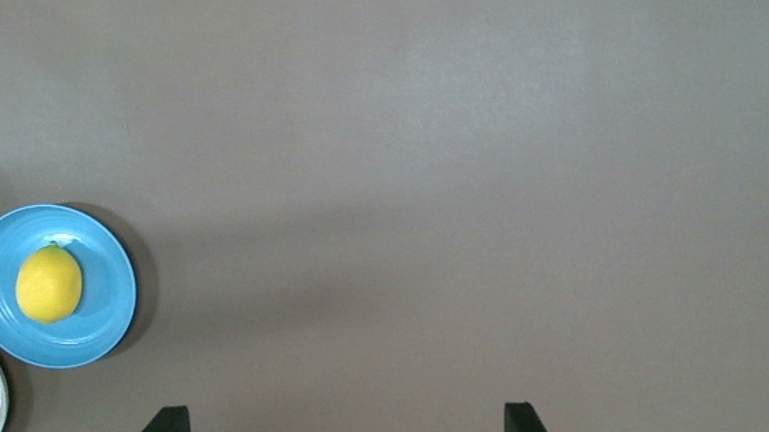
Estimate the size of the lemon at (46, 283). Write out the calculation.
Actual span ≈ 7.4 cm
Edge pixels: (24, 261), (73, 310)
Span in pixels = √((73 − 24)² + (310 − 261)²) = 69 px
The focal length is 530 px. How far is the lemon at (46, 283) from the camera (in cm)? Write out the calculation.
Distance = focal length × actual span / span in pixels = 530 × 7.4 / 69 = 56.8 cm
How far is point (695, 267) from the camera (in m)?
0.615
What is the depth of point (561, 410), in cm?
64.1
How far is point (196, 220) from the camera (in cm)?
62.5
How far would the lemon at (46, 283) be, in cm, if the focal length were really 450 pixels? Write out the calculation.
Distance = focal length × actual span / span in pixels = 450 × 7.4 / 69 = 48.3 cm
